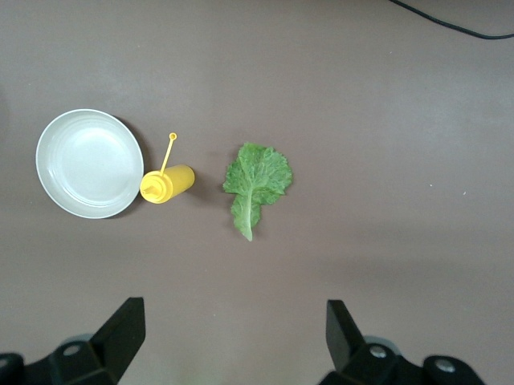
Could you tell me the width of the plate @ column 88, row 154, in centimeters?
Looks like 19.5 cm.
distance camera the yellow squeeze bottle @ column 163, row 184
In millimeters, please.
Looks like 434 mm.
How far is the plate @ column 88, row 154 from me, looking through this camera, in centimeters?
Roughly 57.6 cm from the viewpoint.
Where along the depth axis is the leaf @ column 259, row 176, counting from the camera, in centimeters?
About 56.0 cm.
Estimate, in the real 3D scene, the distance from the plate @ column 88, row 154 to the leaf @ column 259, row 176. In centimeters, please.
The distance is about 32.2 cm.
